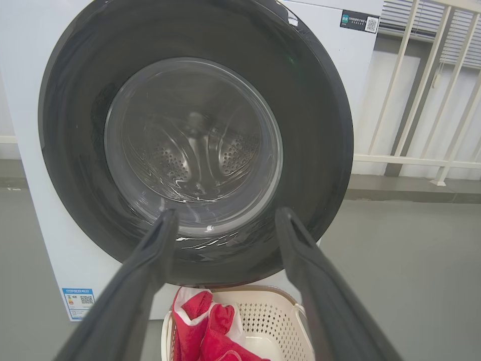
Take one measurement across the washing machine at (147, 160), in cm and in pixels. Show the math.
Actual span ≈ 54.0 cm
Opposite edges: (22, 160), (351, 160)
Span in pixels = 351 − 22 = 329 px
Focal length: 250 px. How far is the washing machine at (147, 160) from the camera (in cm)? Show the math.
Distance from the camera = focal length × actual span ÷ span in pixels = 250 × 54.0 ÷ 329 = 41.0 cm
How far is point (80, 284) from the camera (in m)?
0.53
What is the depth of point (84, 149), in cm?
40.0
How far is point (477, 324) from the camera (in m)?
0.64
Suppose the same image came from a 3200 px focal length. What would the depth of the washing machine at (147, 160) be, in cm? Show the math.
Distance from the camera = focal length × actual span ÷ span in pixels = 3200 × 54.0 ÷ 329 = 525.2 cm
